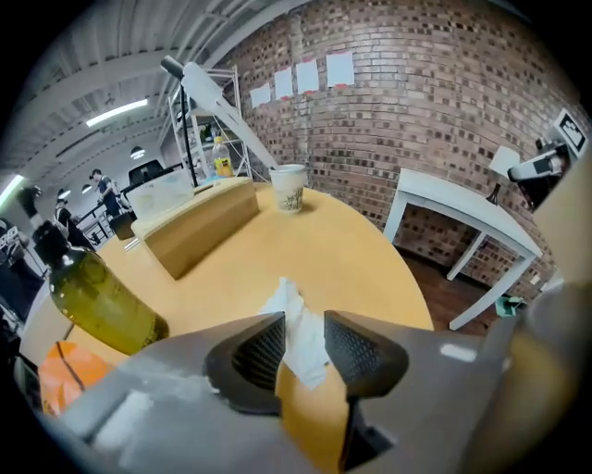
What is the direct line distance between pixel <295, 146> and pixel <312, 135> in inches? Tell me briefly. -> That's roughly 8.6 inches.
What's the camera depth reading for pixel <216, 217> in inches? Tell me briefly. -> Estimated at 8.8 inches.
Measured from the camera, is pixel <337, 268> farther than pixel <312, 135>? Write 1 for yes and 0 for no. -> 0
Between pixel <362, 260> and pixel <289, 182>, what's closest to the camera? Tell me briefly. -> The nearer one is pixel <362, 260>.
Which one is farther, camera-wise: pixel <295, 146> or pixel <176, 311>? Tell me briefly. -> It's pixel <295, 146>.
Using depth, how far is pixel <362, 260> from pixel <216, 217> in inches? Tell me briefly. -> Looks like 9.8 inches.
